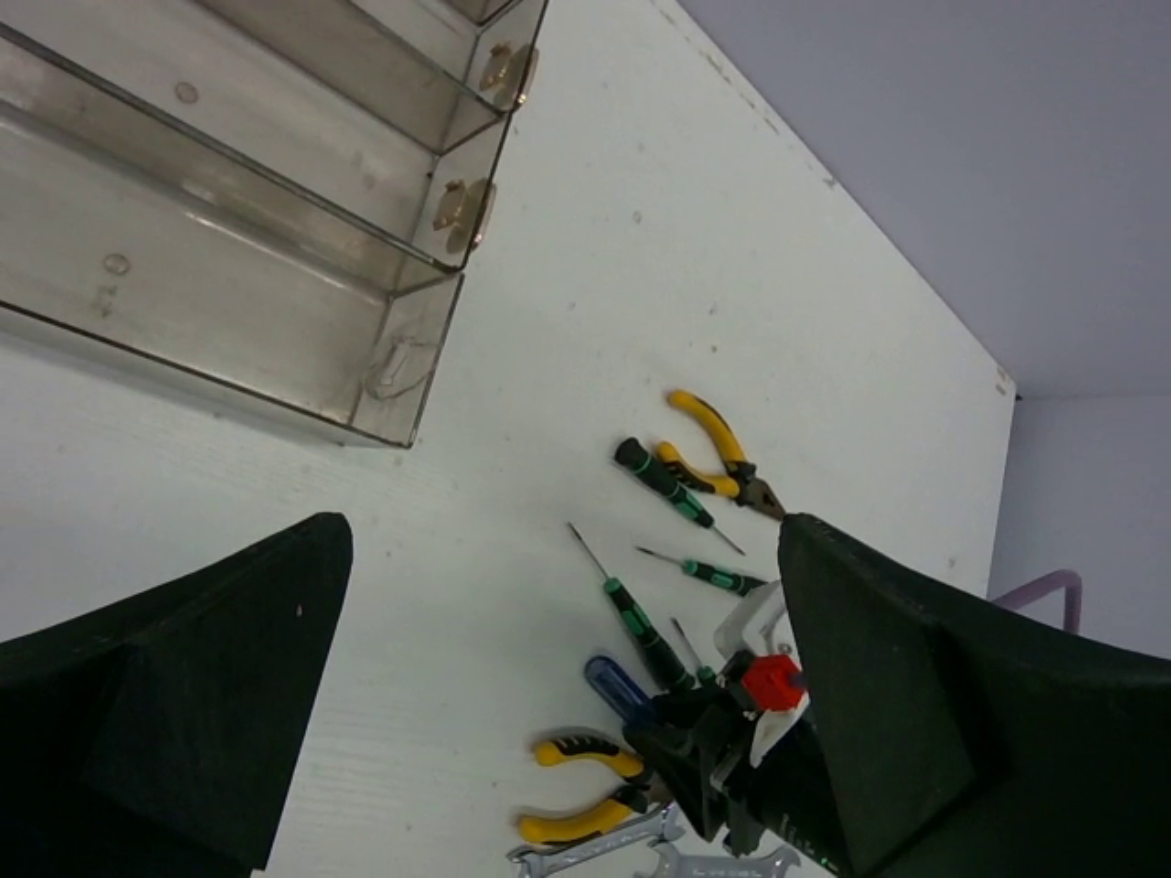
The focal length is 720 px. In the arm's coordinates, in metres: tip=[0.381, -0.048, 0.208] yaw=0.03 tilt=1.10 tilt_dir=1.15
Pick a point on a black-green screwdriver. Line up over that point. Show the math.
Black-green screwdriver: at (698, 571)
Where the gripper would land: (263, 505)
Error right in the image ≈ 0.274 m
Error up in the image ≈ -0.050 m
Image right, in the arm's axes = (cos(yaw), sin(yaw)) = (cos(0.03), sin(0.03)) = (1.000, 0.030)
Image up, in the arm's axes = (-sin(yaw), cos(yaw)) = (-0.030, 1.000)
Move = error right * image right + error up * image up = 0.274 * (1.000, 0.030) + (-0.050) * (-0.030, 1.000) = (0.276, -0.042) m
Target = tip + move = (0.381, -0.048) + (0.276, -0.042) = (0.657, -0.090) m
Distance to move = sqrt(0.276^2 + (-0.042)^2) = 0.279 m
Lined up before moving (within 0.02 m)? 0.279 >= 0.02, so no
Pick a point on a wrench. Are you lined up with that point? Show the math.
Wrench: at (661, 824)
Where the gripper would land: (263, 505)
Error right in the image ≈ 0.249 m
Error up in the image ≈ -0.214 m
Image right, in the arm's axes = (cos(yaw), sin(yaw)) = (cos(0.03), sin(0.03)) = (1.000, 0.030)
Image up, in the arm's axes = (-sin(yaw), cos(yaw)) = (-0.030, 1.000)
Move = error right * image right + error up * image up = 0.249 * (1.000, 0.030) + (-0.214) * (-0.030, 1.000) = (0.255, -0.207) m
Target = tip + move = (0.381, -0.048) + (0.255, -0.207) = (0.636, -0.255) m
Distance to move = sqrt(0.255^2 + (-0.207)^2) = 0.328 m
Lined up (within 0.02 m)? 0.328 >= 0.02, so no
